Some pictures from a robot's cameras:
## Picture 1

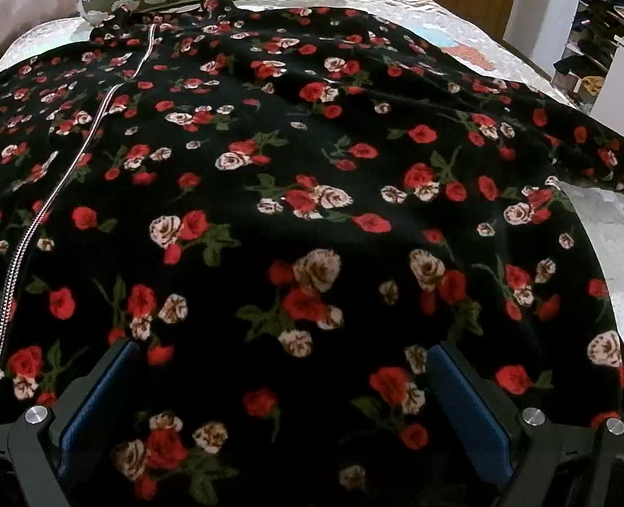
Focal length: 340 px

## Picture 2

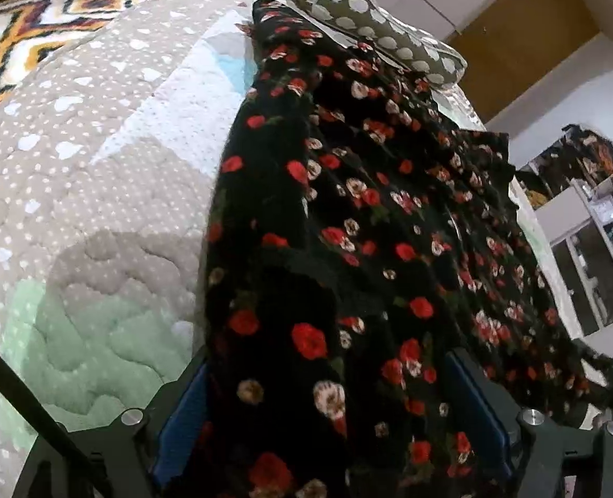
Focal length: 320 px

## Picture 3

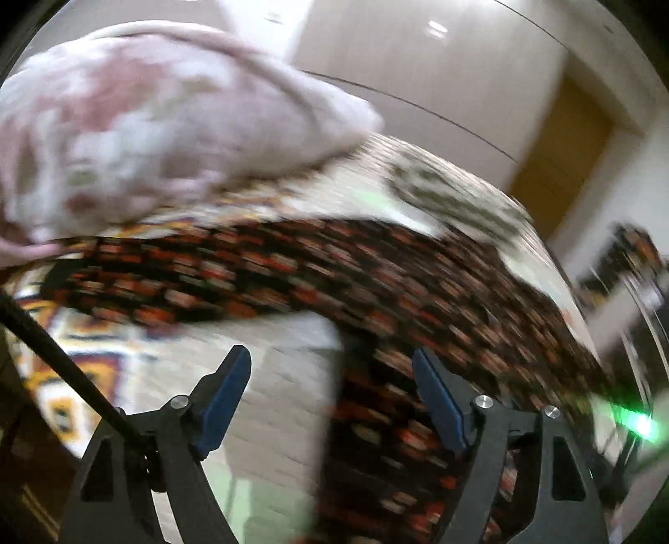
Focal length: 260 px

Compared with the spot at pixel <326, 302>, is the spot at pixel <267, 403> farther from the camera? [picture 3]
no

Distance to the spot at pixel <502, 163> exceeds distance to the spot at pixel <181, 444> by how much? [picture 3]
approx. 166.0 cm

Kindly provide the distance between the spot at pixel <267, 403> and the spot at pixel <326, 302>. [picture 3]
approx. 13.3 cm

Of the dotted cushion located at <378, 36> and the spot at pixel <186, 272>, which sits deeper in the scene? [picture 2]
the dotted cushion located at <378, 36>

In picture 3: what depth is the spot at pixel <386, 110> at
approx. 175.3 cm

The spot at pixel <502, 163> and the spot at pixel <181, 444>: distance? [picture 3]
approx. 251.1 cm

